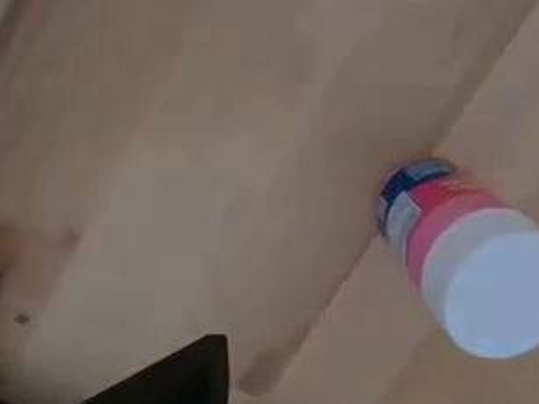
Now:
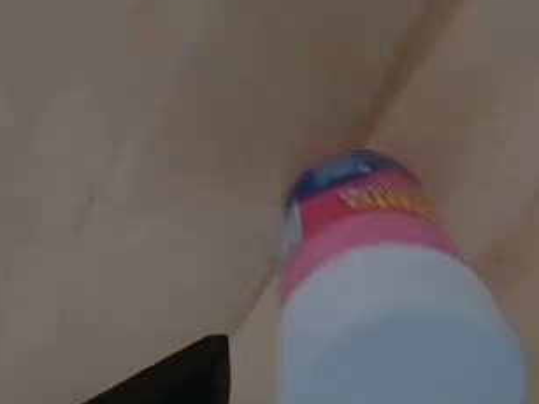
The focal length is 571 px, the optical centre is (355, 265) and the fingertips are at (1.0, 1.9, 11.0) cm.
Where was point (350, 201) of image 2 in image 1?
[449, 186]
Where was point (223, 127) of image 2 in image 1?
[340, 142]
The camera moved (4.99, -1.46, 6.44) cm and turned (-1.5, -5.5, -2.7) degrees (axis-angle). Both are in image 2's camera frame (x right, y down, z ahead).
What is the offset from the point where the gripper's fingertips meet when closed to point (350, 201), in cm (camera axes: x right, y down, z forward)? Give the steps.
Same point in image 1: (449, 186)
Lens distortion: small
Without the rotation = (449, 186) rotated by (1.5, 5.5, 2.7) degrees = (511, 175)
Shift in x = 511 - 350 = 161 px
Pixels from centre = 511 - 355 = 156 px
Depth = (focal length * move right - pixels from centre * move ahead) / shift = (571 * 4.99 - 156 * 6.44) / 161 = (2849.29 - 1004.64) / 161 = 1844.65 / 161 = 11.5 cm
Right of the camera = (x - centre x) * depth / focal length = (350 - 355) * 11.5 / 571 = -0.1 cm
Down from the camera = (y - centre y) * depth / focal length = (201 - 265) * 11.5 / 571 = -1.3 cm
Offset = (right, down, depth) - fingertips = (-0.1, -1.3, 11.5) - (1.0, 1.9, 11.0) = (-1.1, -3.2, 0.5) cm
Between the fingers? no
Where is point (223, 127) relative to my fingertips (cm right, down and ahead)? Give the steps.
Same point in image 1: (340, 142)
Lens distortion: small
Without the rotation = (340, 142) rotated by (1.5, 5.5, 2.7) degrees = (401, 127)
Shift in x = 401 - 223 = 178 px
Pixels from centre = 401 - 355 = 46 px
Depth = (focal length * move right - pixels from centre * move ahead) / shift = (571 * 4.99 - 46 * 6.44) / 178 = (2849.29 - 296.24) / 178 = 2553.05 / 178 = 14.3 cm
Right of the camera = (x - centre x) * depth / focal length = (223 - 355) * 14.3 / 571 = -3.3 cm
Down from the camera = (y - centre y) * depth / focal length = (127 - 265) * 14.3 / 571 = -3.5 cm
Offset = (right, down, depth) - fingertips = (-3.3, -3.5, 14.3) - (1.0, 1.9, 11.0) = (-4.3, -5.4, 3.3) cm
Between the fingers? no
